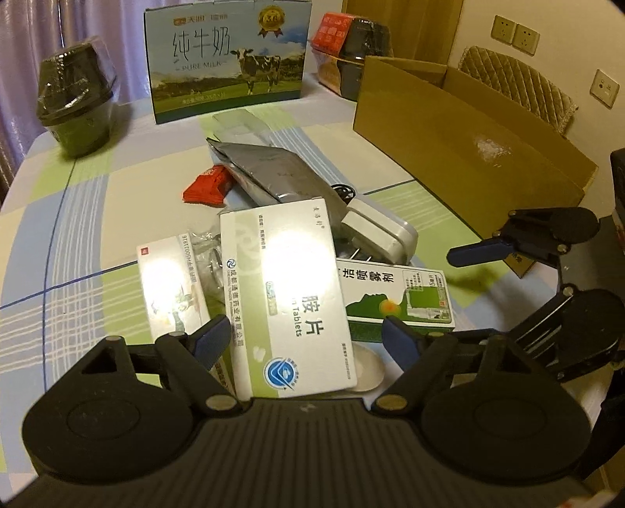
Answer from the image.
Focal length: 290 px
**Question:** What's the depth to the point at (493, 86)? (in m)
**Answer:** Somewhere near 0.671 meters.

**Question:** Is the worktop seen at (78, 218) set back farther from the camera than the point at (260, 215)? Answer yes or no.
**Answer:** Yes.

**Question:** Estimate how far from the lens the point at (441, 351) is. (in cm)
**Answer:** 8.4 centimeters or so.

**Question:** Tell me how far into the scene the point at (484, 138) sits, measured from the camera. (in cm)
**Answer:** Roughly 25.1 centimeters from the viewpoint.

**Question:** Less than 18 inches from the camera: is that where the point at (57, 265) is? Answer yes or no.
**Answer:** Yes.

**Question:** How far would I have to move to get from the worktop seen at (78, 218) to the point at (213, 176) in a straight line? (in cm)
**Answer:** It comes to 17.3 centimeters.

